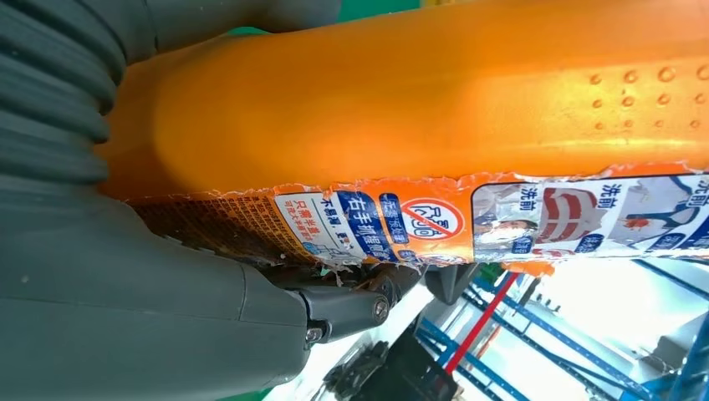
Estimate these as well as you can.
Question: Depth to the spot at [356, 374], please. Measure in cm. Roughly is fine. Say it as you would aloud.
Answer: ninety-three centimetres

